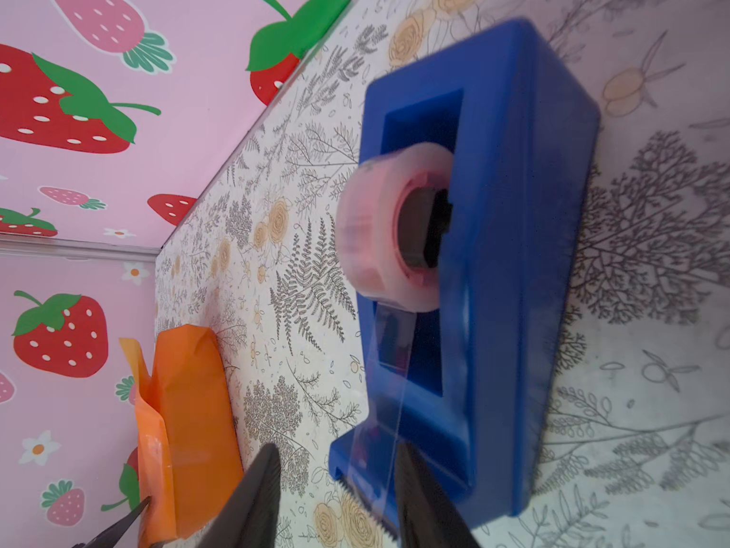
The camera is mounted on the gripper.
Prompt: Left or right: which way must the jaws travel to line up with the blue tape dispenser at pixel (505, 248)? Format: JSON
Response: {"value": "right"}

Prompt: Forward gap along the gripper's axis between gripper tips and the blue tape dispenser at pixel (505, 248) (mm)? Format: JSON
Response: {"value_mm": 25}

